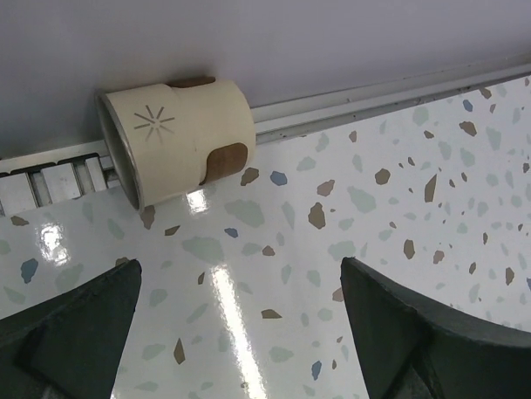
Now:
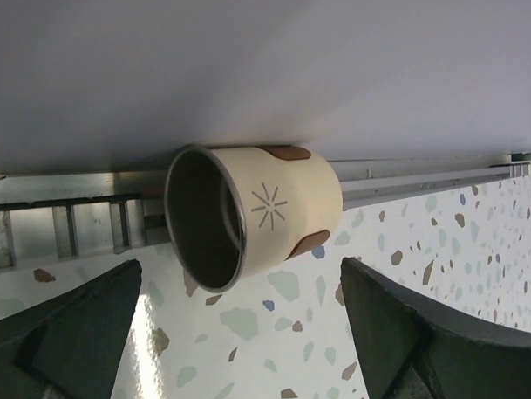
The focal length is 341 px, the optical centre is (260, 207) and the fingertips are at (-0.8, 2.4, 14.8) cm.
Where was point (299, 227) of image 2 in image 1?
[195, 139]
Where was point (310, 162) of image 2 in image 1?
[213, 86]
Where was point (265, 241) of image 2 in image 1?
[157, 154]
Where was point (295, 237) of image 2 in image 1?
[194, 150]
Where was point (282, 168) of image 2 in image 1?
[175, 93]
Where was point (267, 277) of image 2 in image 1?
[224, 207]
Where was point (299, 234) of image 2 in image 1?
[199, 147]
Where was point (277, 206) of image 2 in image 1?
[163, 122]
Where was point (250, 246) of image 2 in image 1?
[140, 162]
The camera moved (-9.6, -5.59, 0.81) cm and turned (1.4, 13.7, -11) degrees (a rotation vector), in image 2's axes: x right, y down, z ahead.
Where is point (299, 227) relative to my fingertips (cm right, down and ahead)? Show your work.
Same point in image 1: (195, 139)
Lens distortion: small
Corrected for the turn = (195, 139) rotated by (-1.4, -13.7, 11) degrees = (121, 123)
Disparity in x = 121 - 299 = -178 px
Pixels from centre = 121 - 260 = -139 px
Depth = (focal length * move right - pixels from centre * move ahead) / disparity = (341 * (-9.6) - (-139) * 0.81) / (-178) = (-3273.6 - (-112.59)) / (-178) = -3161.01 / (-178) = 17.8 cm
Right of the camera = (x - centre x) * depth / focal length = (299 - 260) * 17.8 / 341 = 2.0 cm
Down from the camera = (y - centre y) * depth / focal length = (227 - 207) * 17.8 / 341 = 1.0 cm
Offset = (right, down, depth) - fingertips = (2.0, 1.0, 17.8) - (-0.8, 2.4, 14.8) = (2.8, -1.4, 3.0) cm
Between the fingers? no
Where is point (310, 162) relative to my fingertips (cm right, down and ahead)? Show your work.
Same point in image 1: (213, 86)
Lens distortion: small
Corrected for the turn = (213, 86) rotated by (-1.4, -13.7, 11) degrees = (152, 74)
Disparity in x = 152 - 310 = -158 px
Pixels from centre = 152 - 260 = -108 px
Depth = (focal length * move right - pixels from centre * move ahead) / disparity = (341 * (-9.6) - (-108) * 0.81) / (-158) = (-3273.6 - (-87.48)) / (-158) = -3186.12 / (-158) = 20.2 cm
Right of the camera = (x - centre x) * depth / focal length = (310 - 260) * 20.2 / 341 = 3.0 cm
Down from the camera = (y - centre y) * depth / focal length = (162 - 207) * 20.2 / 341 = -2.7 cm
Offset = (right, down, depth) - fingertips = (3.0, -2.7, 20.2) - (-0.8, 2.4, 14.8) = (3.8, -5.1, 5.4) cm
Between the fingers? no
